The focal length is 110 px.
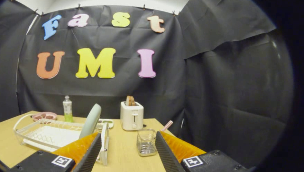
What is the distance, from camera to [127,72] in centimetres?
96.3

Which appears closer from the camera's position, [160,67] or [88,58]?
[88,58]

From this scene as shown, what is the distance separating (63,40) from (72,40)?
11.7 cm

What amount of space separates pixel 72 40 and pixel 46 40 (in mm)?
334

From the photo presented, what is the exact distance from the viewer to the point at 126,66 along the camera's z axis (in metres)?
0.964

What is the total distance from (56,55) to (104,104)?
2.371ft

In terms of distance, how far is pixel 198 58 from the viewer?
0.944 m

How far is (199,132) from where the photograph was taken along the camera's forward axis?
0.839m

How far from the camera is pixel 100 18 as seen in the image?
2.864 feet

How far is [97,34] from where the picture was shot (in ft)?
2.836

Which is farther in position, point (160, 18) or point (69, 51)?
point (160, 18)

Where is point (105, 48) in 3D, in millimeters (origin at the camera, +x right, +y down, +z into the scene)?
(-408, -397, 896)

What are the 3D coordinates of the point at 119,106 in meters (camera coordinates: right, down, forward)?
(-0.281, 0.204, 0.922)

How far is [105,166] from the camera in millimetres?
254

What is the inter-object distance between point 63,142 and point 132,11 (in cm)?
150.5

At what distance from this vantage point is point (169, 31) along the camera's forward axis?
44.65 inches

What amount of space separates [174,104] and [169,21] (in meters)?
1.115

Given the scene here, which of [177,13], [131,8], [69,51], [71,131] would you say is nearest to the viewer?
[71,131]

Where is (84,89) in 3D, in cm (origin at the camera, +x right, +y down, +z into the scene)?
(-56.3, 3.0, 81.6)

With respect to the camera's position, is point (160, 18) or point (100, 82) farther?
point (160, 18)

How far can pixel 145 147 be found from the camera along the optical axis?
0.360 metres

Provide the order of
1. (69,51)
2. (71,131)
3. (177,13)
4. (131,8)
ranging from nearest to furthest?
(71,131) < (69,51) < (131,8) < (177,13)

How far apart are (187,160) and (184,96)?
1.135 metres
